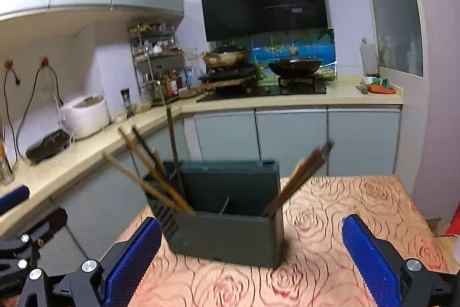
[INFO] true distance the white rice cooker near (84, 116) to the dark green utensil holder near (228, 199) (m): 1.014
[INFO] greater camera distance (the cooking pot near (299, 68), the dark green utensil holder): cooking pot
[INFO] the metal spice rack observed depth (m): 1.332
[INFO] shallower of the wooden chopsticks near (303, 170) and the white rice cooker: wooden chopsticks
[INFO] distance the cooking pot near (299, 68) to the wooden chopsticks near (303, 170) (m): 1.056
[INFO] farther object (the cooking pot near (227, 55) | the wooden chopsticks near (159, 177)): cooking pot
